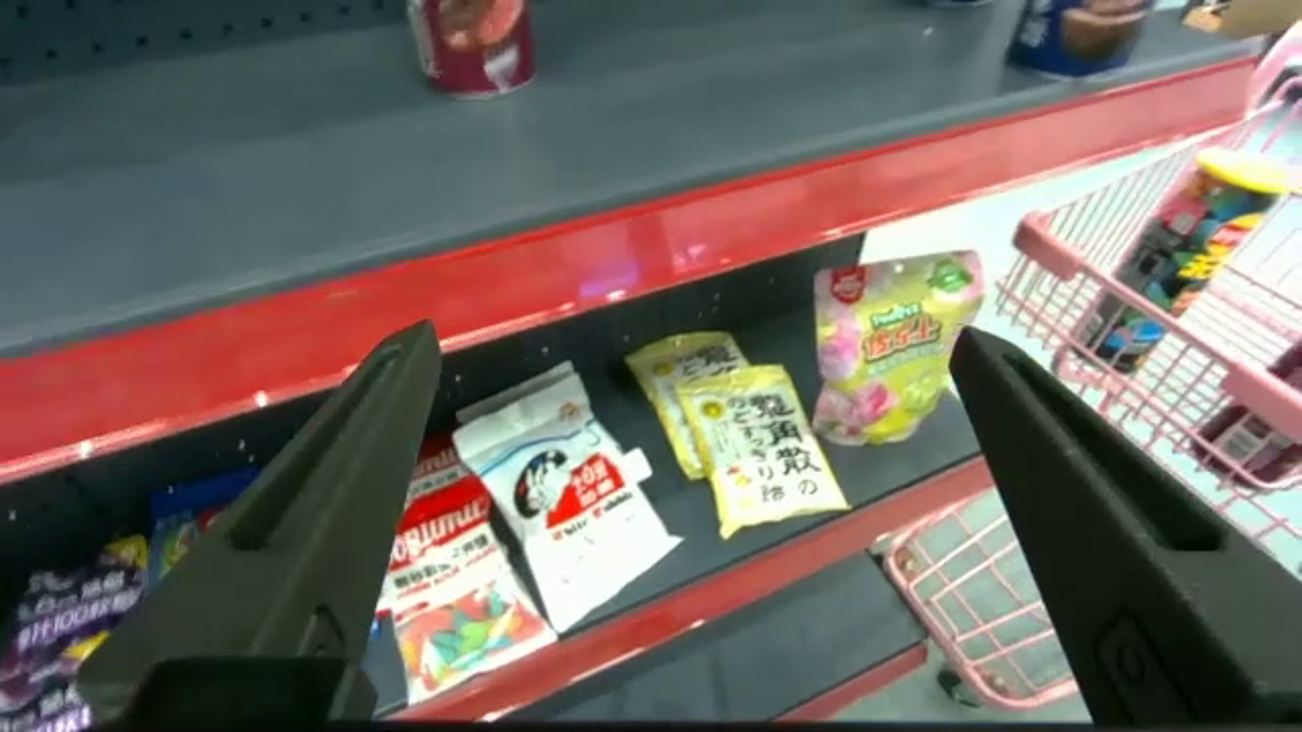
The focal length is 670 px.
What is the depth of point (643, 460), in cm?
65.5
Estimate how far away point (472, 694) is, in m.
0.539
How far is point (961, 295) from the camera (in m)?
0.622
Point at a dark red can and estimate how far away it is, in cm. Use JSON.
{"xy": [468, 43], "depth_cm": 34.8}
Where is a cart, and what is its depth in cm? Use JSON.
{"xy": [987, 669], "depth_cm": 93.3}
